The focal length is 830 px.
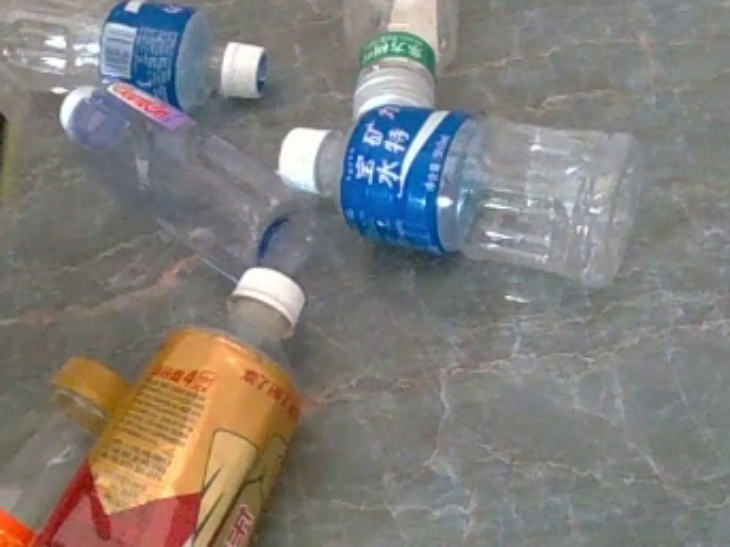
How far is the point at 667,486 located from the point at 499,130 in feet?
0.509

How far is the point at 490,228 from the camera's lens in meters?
0.359

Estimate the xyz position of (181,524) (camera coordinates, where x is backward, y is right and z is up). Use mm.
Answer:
(-284, -64, -87)

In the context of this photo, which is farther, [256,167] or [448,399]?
[256,167]

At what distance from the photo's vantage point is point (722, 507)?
30.9cm

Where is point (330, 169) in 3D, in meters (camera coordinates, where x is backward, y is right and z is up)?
(-0.386, -0.016, 0.048)

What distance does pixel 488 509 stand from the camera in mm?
325

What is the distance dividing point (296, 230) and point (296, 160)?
3.3 cm

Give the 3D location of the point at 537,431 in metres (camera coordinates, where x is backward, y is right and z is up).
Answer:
(-0.339, 0.069, -0.063)

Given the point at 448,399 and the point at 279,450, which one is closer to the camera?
the point at 279,450

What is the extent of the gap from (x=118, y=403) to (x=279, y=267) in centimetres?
9.7

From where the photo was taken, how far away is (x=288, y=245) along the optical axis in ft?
1.283

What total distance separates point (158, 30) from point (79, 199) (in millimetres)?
107

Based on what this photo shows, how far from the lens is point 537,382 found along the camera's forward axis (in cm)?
35.2

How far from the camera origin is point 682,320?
356mm

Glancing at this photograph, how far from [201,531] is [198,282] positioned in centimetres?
16.3

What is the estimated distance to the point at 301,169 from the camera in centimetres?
39.1

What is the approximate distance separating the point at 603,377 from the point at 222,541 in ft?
0.546

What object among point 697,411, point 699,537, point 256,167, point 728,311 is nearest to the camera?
point 699,537

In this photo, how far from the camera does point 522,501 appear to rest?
1.063ft

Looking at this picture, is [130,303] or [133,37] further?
[133,37]

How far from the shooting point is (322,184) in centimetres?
39.0

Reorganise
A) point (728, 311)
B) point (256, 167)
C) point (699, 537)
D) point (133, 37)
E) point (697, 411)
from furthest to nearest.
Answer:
1. point (133, 37)
2. point (256, 167)
3. point (728, 311)
4. point (697, 411)
5. point (699, 537)
